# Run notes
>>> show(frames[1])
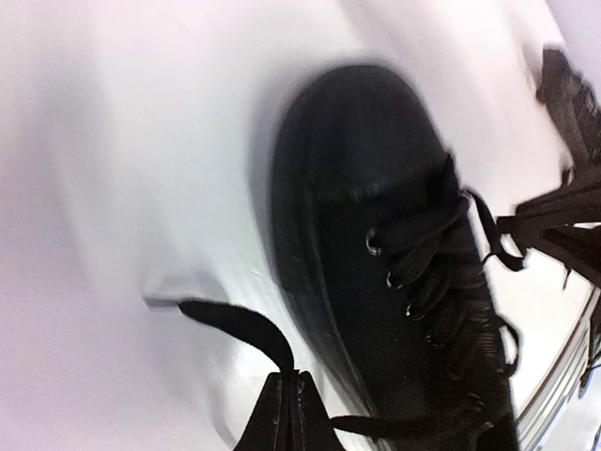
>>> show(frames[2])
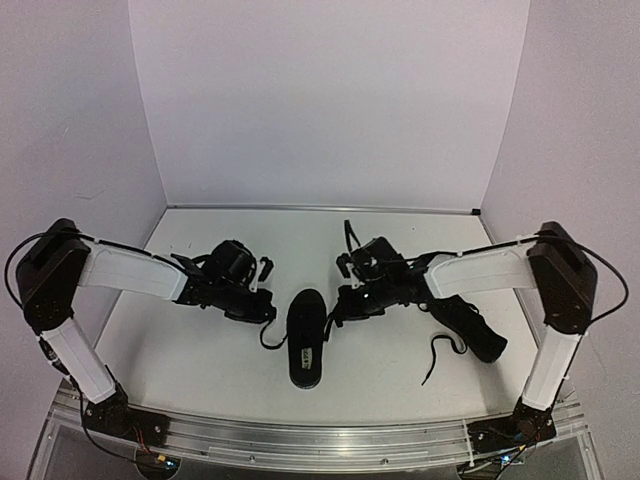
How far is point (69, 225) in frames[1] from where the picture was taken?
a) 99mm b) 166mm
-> a
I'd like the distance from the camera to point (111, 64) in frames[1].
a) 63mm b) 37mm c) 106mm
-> c
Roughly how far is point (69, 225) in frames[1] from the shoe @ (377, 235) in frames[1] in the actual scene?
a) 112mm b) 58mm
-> a
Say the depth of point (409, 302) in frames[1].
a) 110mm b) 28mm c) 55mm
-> a
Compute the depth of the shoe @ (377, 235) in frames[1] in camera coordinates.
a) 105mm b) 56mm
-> a
